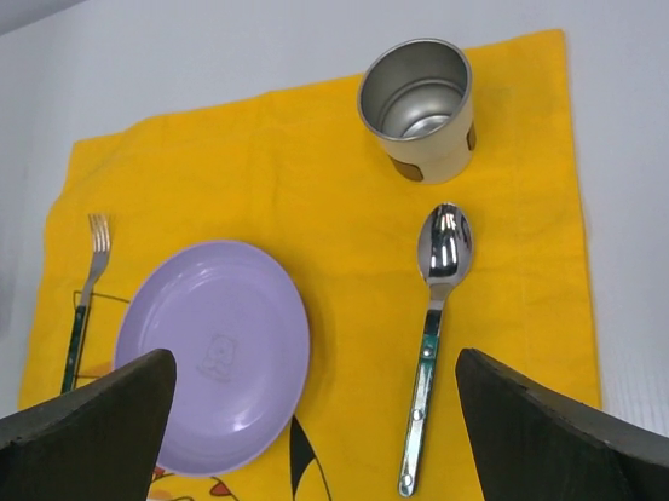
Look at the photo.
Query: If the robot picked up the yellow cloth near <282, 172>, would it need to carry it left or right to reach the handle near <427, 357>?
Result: Right
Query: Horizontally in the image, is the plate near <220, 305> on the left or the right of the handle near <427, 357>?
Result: Left
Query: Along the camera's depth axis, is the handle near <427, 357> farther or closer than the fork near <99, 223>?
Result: Closer
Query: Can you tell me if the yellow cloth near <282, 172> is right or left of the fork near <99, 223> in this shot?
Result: Right
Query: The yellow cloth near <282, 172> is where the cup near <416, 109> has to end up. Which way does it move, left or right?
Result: Left
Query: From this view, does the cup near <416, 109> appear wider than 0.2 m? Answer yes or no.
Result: No
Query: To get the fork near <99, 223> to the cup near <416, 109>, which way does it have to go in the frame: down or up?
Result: Up
